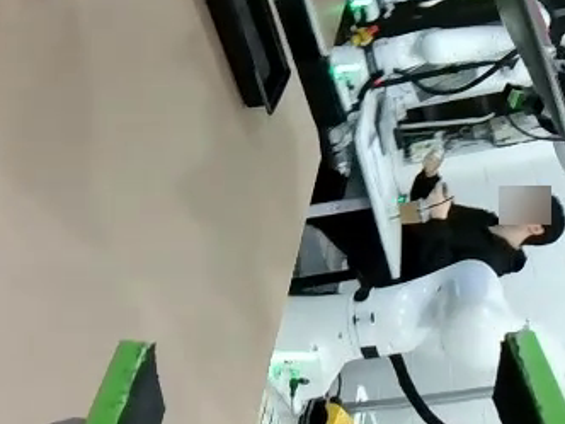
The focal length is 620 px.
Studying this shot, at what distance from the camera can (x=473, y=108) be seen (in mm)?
5116

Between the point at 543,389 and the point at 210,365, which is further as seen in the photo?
the point at 210,365

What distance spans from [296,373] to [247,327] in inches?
15.98

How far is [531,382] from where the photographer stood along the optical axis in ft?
0.393

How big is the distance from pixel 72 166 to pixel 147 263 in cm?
10.2

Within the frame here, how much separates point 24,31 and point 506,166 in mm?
4814

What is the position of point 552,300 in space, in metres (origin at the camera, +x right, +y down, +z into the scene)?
(1.688, 0.576, 3.612)

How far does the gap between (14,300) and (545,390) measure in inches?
10.94

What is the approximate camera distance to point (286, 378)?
37.89 inches

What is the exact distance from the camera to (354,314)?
95.8cm

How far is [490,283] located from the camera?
909 mm

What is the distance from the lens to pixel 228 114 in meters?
0.648

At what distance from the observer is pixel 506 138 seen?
4920mm

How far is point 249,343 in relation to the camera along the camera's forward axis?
1.978ft

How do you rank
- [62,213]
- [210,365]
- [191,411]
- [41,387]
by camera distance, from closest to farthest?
[41,387] → [62,213] → [191,411] → [210,365]

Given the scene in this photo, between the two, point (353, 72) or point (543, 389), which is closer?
point (543, 389)

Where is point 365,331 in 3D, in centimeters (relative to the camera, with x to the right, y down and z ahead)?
(12.7, 18.7, 94.7)

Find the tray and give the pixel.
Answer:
[245, 22]
